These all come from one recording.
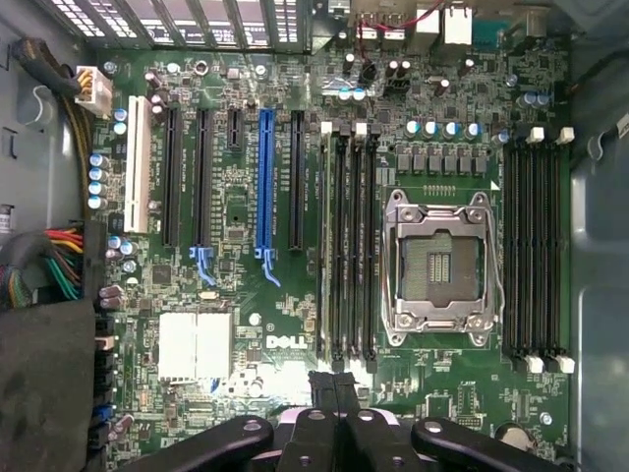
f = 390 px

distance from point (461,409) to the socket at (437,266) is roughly 0.10 metres
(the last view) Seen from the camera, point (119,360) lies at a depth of 0.25 metres.
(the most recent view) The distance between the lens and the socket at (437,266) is 0.26 metres.
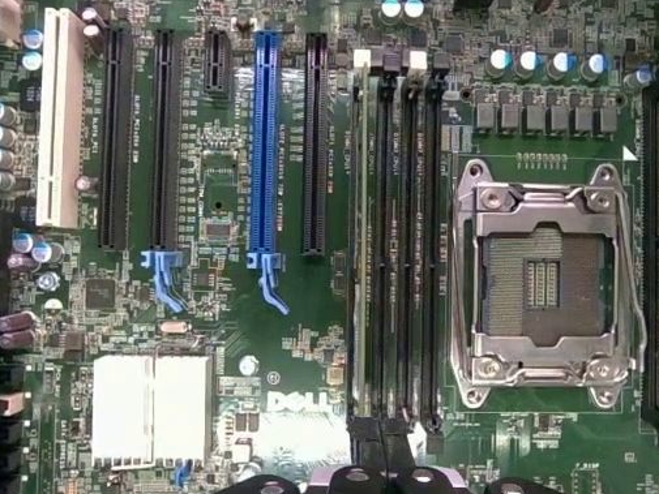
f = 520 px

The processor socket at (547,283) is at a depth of 0.21 metres.
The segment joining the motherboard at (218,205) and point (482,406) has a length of 0.14 metres.
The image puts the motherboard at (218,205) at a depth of 0.22 metres.
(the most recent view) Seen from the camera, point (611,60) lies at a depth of 0.21 metres.
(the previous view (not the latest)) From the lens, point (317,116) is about 0.26 metres away.
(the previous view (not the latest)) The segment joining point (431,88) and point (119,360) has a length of 0.28 metres.
